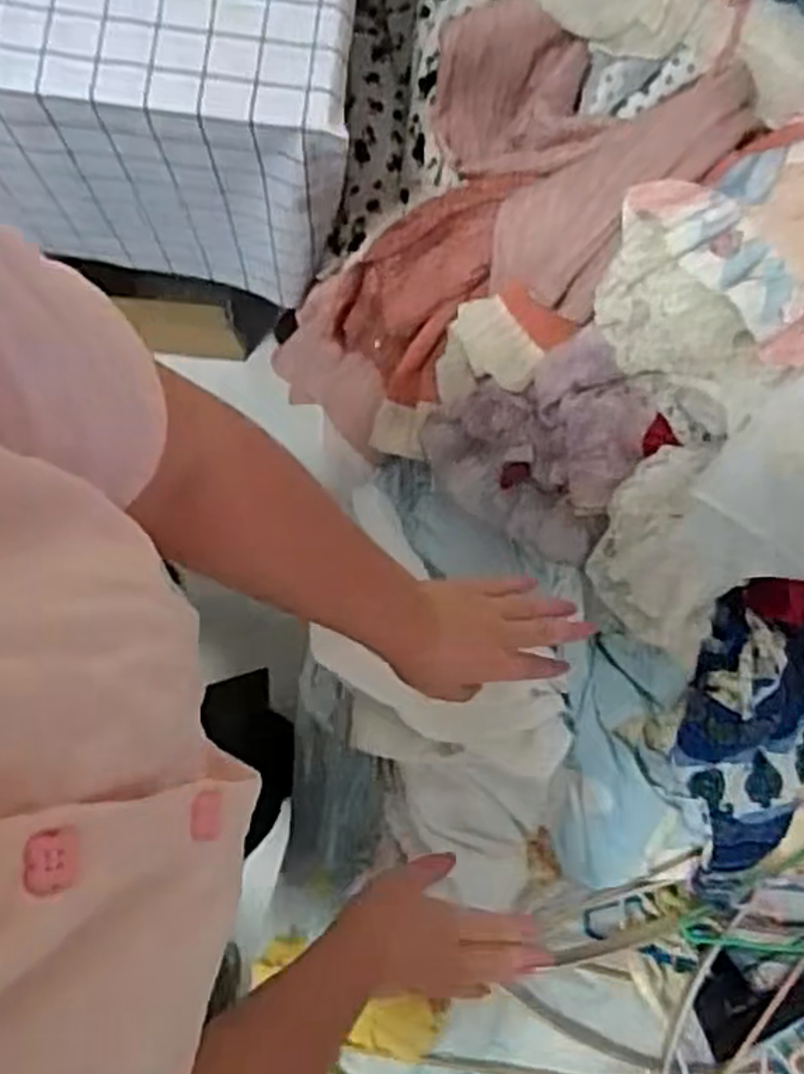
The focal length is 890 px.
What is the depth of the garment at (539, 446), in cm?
77.5
